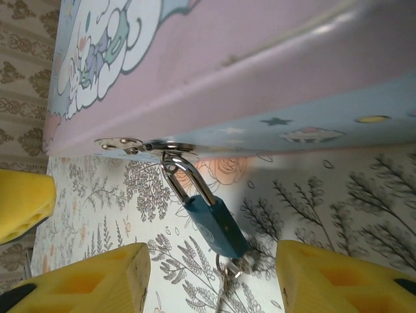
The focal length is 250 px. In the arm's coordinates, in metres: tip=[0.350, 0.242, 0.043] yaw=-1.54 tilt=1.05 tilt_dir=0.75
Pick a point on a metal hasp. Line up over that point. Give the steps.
Metal hasp: at (146, 145)
Spot straight below the gripper: (239, 250)
Gap right in the image ≈ -0.004 m
Gap up in the image ≈ 0.036 m
Image right, in the arm's axes = (cos(yaw), sin(yaw)) = (cos(-1.54), sin(-1.54)) = (0.031, -1.000)
Image up, in the arm's axes = (-sin(yaw), cos(yaw)) = (1.000, 0.031)
Move = gap right · image right + gap up · image up = -0.004 · (0.031, -1.000) + 0.036 · (1.000, 0.031) = (0.036, 0.005) m
Target = tip + move = (0.350, 0.242) + (0.036, 0.005) = (0.386, 0.247) m
Length of the move = √(0.036² + 0.005²) = 0.036 m
Already lined up (within 0.02 m)? 0.036 ≥ 0.02, so no
